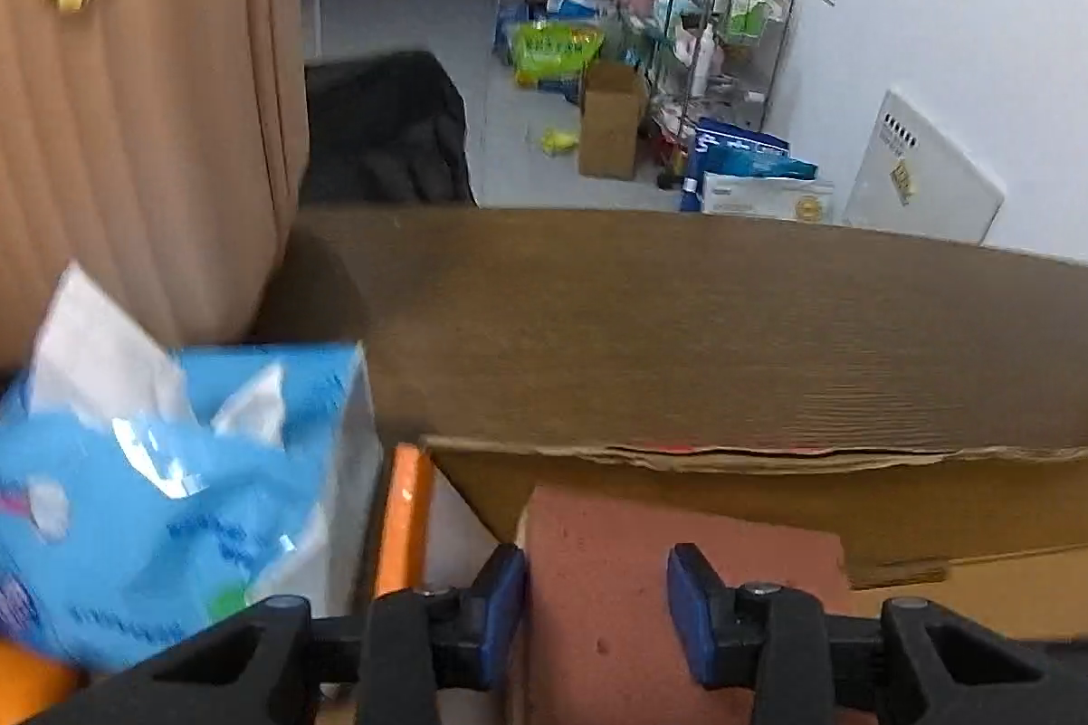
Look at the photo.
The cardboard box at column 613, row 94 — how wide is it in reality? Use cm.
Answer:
16.0
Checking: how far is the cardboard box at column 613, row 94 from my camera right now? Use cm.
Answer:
172.3
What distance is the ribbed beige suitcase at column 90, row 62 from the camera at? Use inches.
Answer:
5.5
